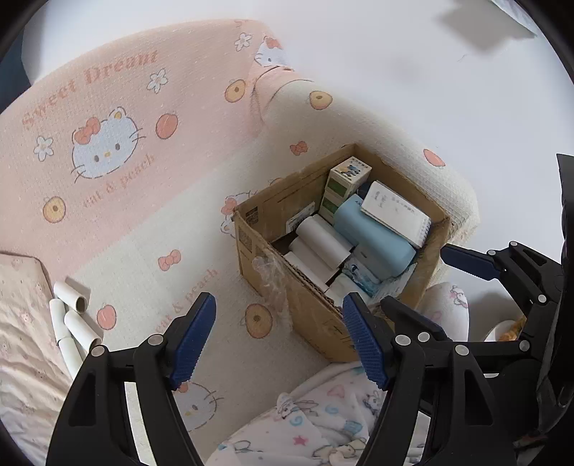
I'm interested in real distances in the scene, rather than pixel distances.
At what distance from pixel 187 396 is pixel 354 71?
0.787 m

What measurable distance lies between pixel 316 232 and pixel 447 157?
35.4cm

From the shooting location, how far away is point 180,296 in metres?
0.386

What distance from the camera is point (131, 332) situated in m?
0.327

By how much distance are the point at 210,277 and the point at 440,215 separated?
45.8 centimetres

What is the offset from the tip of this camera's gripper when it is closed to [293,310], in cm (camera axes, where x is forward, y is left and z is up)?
(16.7, -1.5, -6.6)

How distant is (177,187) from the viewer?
51.6 cm

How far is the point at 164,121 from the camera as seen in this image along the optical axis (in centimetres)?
43.0

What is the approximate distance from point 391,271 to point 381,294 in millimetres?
42

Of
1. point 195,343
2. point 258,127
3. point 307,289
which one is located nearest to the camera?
point 195,343

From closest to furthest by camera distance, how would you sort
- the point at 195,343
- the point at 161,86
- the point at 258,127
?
the point at 195,343, the point at 161,86, the point at 258,127

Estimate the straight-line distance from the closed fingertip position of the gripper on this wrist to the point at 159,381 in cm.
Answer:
9.0

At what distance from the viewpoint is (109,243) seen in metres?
0.410

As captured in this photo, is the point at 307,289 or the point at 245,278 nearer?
the point at 307,289

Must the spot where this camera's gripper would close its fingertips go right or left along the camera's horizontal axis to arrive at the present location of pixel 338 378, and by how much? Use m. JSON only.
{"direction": "right", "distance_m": 0.082}

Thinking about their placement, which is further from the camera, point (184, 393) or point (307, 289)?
point (184, 393)

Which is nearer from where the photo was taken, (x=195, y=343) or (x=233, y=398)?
(x=195, y=343)

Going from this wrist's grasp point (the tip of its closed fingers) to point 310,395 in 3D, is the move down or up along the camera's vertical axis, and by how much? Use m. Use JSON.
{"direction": "down", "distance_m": 0.196}

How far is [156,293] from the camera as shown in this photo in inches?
14.96

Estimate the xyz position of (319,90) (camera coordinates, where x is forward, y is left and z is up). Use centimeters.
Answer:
(41.4, -8.3, 33.9)

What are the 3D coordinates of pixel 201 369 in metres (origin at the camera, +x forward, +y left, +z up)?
(0.319, 0.145, -0.229)

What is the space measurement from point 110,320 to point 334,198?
0.515 meters

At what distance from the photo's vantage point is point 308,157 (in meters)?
0.523

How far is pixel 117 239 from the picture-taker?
1.380 ft

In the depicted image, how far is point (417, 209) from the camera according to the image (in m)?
0.360

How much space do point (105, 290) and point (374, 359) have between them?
51.6 cm

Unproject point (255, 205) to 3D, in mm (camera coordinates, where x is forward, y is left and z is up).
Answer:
(287, 36, 45)
